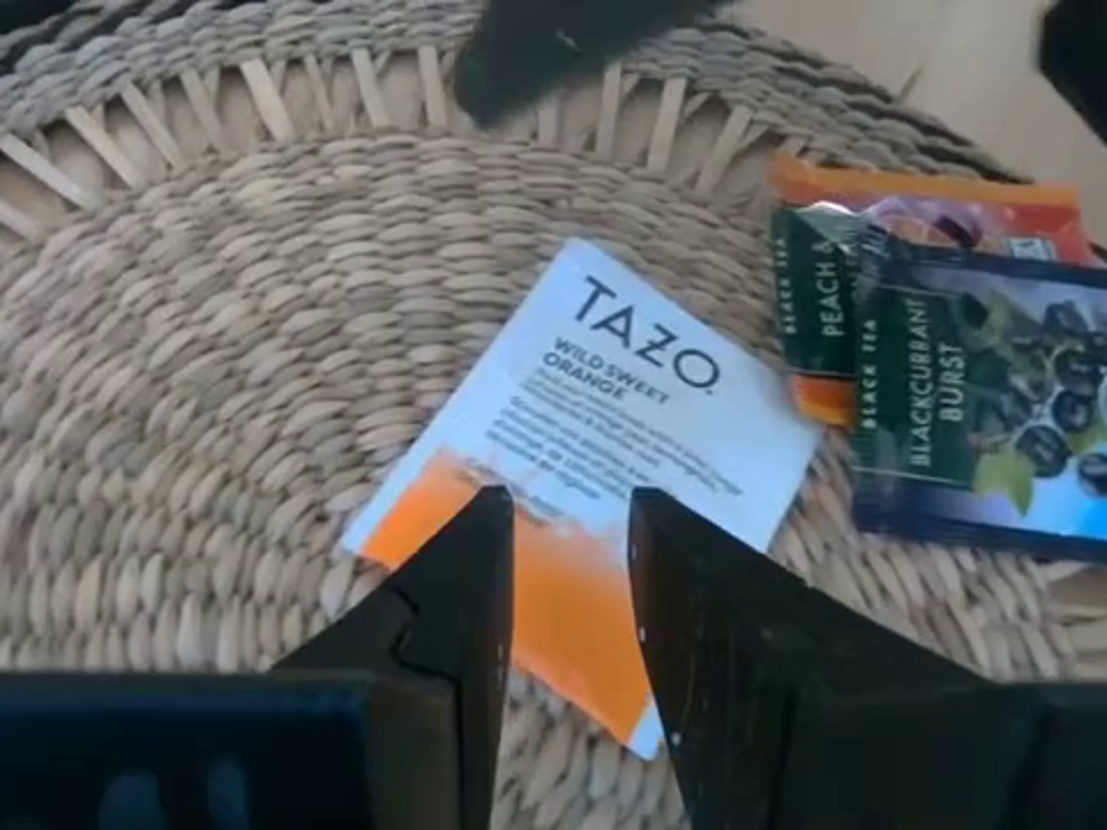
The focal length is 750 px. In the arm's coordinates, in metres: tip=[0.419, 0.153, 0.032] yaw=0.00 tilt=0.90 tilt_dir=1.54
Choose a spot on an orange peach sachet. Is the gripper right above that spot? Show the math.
Orange peach sachet: at (819, 300)
Where the gripper would land: (541, 594)
Error right in the picture: about 0.062 m
Error up in the picture: about 0.063 m
Picture right, in the arm's axes = (cos(yaw), sin(yaw)) = (cos(0.00), sin(0.00)) = (1.000, 0.000)
Picture up, in the arm's axes = (-sin(yaw), cos(yaw)) = (0.000, 1.000)
Move = error right * picture right + error up * picture up = 0.062 * (1.000, 0.000) + 0.063 * (0.000, 1.000) = (0.062, 0.063) m
New position = tip + move = (0.419, 0.153) + (0.062, 0.063) = (0.481, 0.216) m
Length of the move = sqrt(0.062^2 + 0.063^2) = 0.088 m
Lined up (within 0.02 m)? 0.088 >= 0.02, so no
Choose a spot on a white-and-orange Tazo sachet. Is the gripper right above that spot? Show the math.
White-and-orange Tazo sachet: at (596, 462)
Where the gripper would land: (541, 594)
Error right in the picture: about 0.011 m
Error up in the picture: about 0.025 m
Picture right, in the arm's axes = (cos(yaw), sin(yaw)) = (cos(0.00), sin(0.00)) = (1.000, 0.000)
Picture up, in the arm's axes = (-sin(yaw), cos(yaw)) = (0.000, 1.000)
Move = error right * picture right + error up * picture up = 0.011 * (1.000, 0.000) + 0.025 * (0.000, 1.000) = (0.011, 0.025) m
New position = tip + move = (0.419, 0.153) + (0.011, 0.025) = (0.430, 0.178) m
Length of the move = sqrt(0.011^2 + 0.025^2) = 0.027 m
Lined up (within 0.02 m)? 0.027 >= 0.02, so no
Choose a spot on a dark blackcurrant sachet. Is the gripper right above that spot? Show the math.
Dark blackcurrant sachet: at (1022, 395)
Where the gripper would land: (541, 594)
Error right in the picture: about 0.099 m
Error up in the picture: about 0.040 m
Picture right, in the arm's axes = (cos(yaw), sin(yaw)) = (cos(0.00), sin(0.00)) = (1.000, 0.000)
Picture up, in the arm's axes = (-sin(yaw), cos(yaw)) = (0.000, 1.000)
Move = error right * picture right + error up * picture up = 0.099 * (1.000, 0.000) + 0.040 * (0.000, 1.000) = (0.099, 0.040) m
New position = tip + move = (0.419, 0.153) + (0.099, 0.040) = (0.518, 0.193) m
Length of the move = sqrt(0.099^2 + 0.040^2) = 0.107 m
Lined up (within 0.02 m)? 0.107 >= 0.02, so no
